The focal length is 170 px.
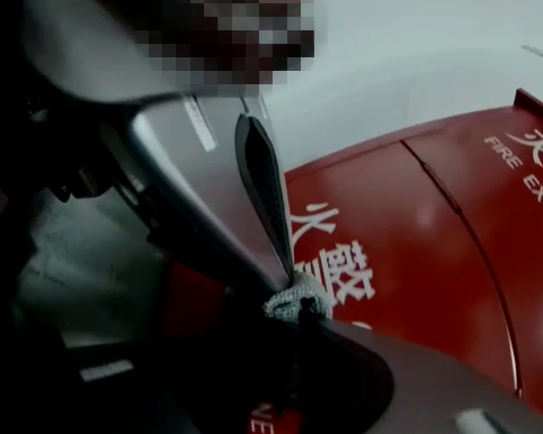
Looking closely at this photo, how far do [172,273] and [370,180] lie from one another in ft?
0.816

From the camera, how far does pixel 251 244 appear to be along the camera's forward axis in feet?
0.236

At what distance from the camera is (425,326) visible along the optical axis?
0.059 metres

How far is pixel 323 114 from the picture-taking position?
329 millimetres

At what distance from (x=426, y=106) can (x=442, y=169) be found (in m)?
0.364

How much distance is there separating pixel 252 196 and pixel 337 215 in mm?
79

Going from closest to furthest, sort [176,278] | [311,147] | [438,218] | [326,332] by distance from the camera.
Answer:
[326,332]
[438,218]
[176,278]
[311,147]

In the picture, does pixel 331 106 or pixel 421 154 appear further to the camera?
pixel 331 106

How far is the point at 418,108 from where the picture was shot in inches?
11.04

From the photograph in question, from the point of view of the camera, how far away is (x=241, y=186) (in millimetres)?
68

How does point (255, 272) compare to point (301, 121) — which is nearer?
point (255, 272)

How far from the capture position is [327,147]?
390 mm

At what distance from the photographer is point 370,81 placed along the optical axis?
267mm

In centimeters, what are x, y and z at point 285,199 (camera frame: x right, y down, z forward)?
(1.0, -1.2, 11.7)

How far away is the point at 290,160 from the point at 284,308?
1.289 ft

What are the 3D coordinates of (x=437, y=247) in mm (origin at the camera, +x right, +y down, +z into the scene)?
(101, 17, 76)

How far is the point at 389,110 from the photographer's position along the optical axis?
30.0 centimetres

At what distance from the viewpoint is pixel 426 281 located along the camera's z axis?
7.1cm

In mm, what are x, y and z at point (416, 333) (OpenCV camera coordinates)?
(77, 62, 60)

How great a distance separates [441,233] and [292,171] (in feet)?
0.482

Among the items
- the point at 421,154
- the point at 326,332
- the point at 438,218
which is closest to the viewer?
the point at 326,332

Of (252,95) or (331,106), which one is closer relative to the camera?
(252,95)

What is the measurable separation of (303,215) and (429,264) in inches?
3.96
